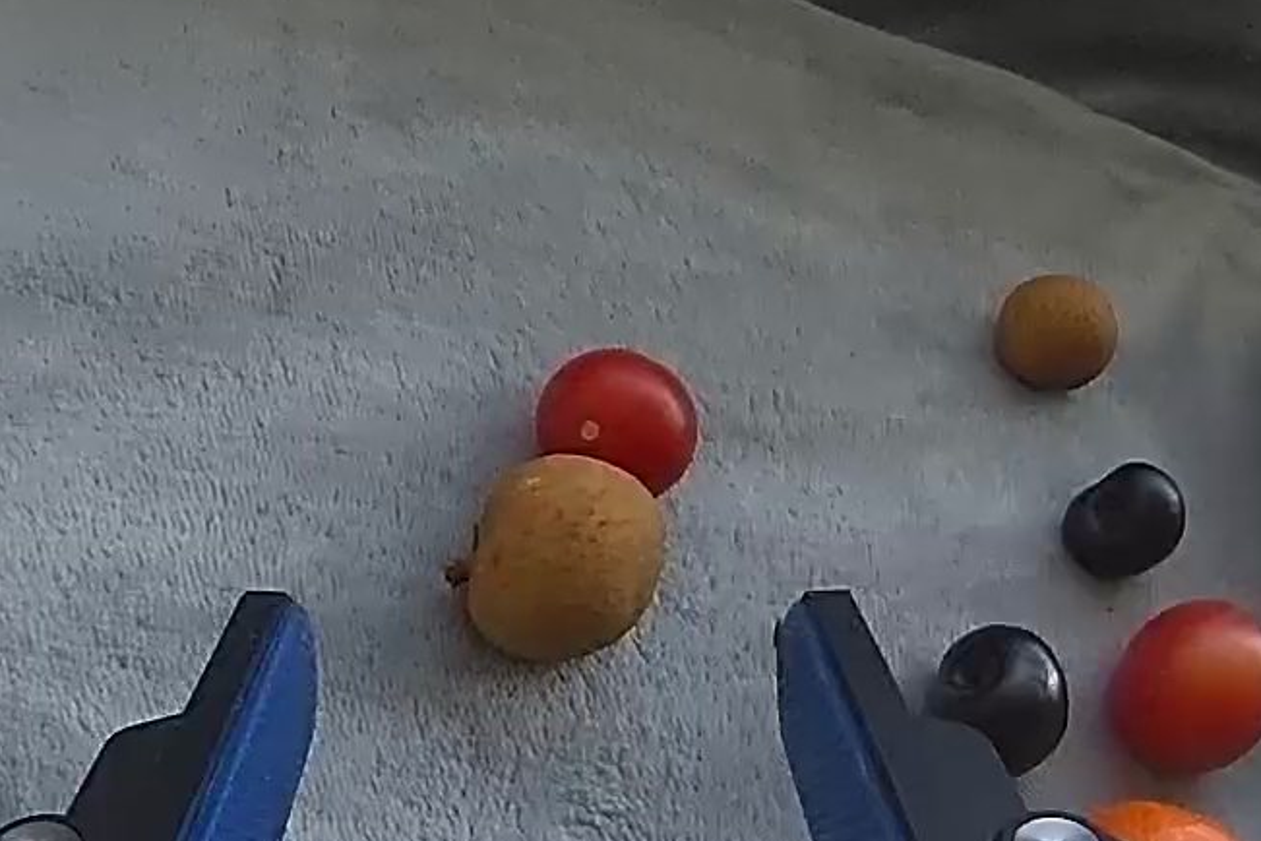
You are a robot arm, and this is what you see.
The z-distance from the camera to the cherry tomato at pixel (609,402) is 180 mm.
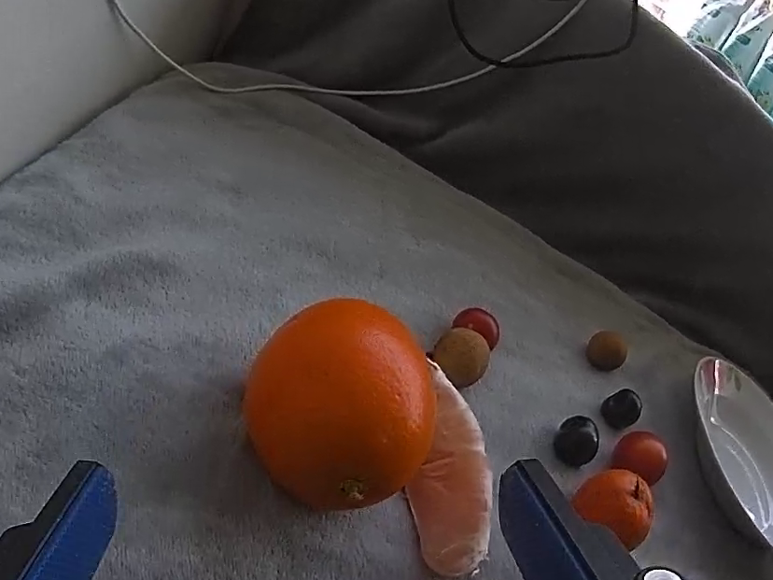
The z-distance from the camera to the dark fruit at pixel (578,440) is 255 mm.
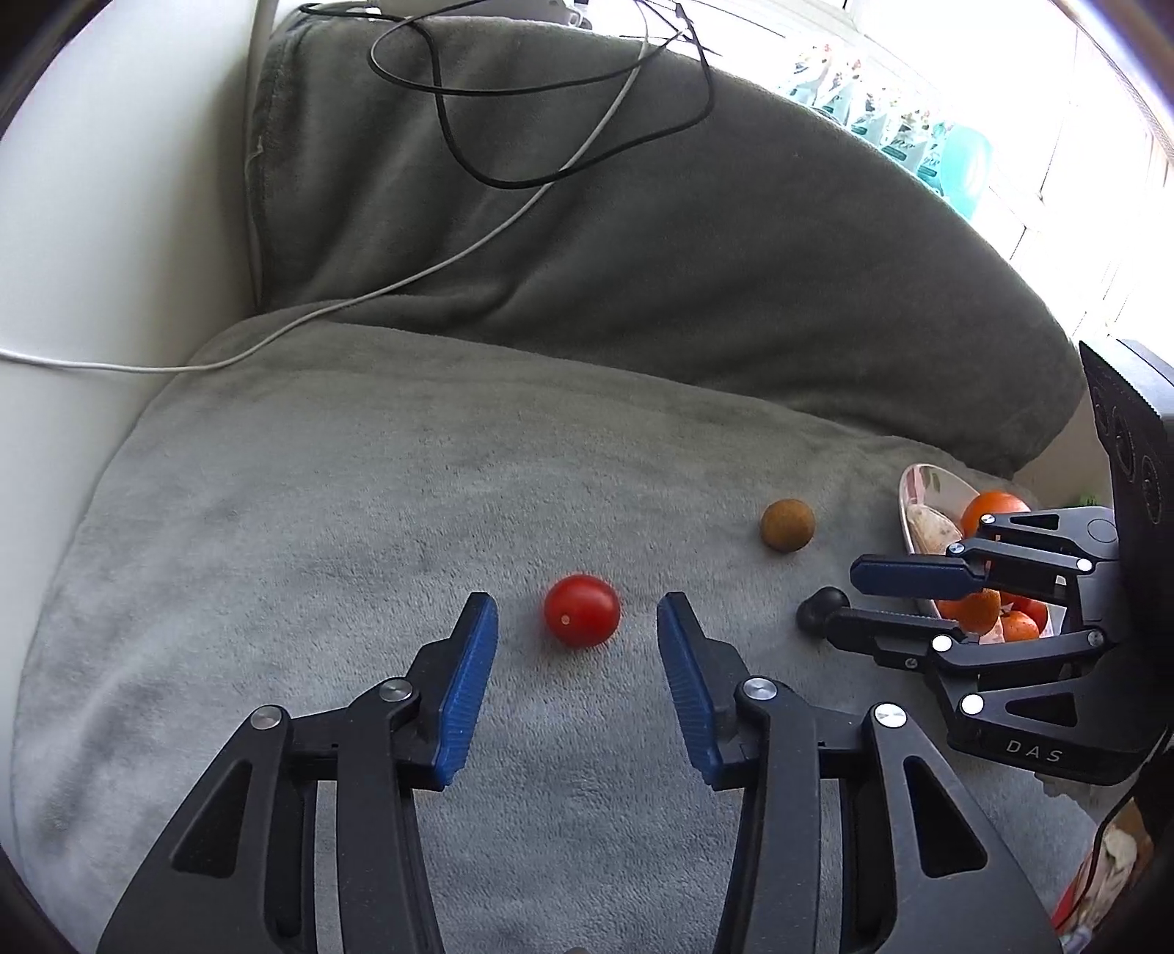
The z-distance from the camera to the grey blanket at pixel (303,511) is 151 mm.
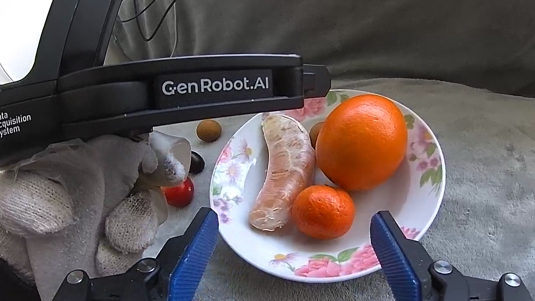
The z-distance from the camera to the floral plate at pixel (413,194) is 168 mm.
